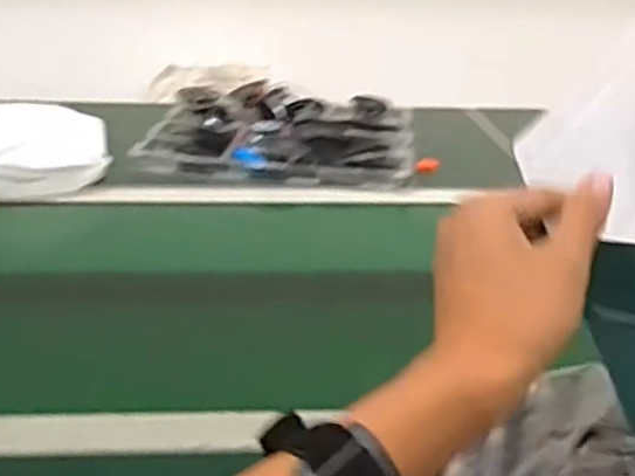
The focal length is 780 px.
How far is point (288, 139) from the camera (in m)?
1.181
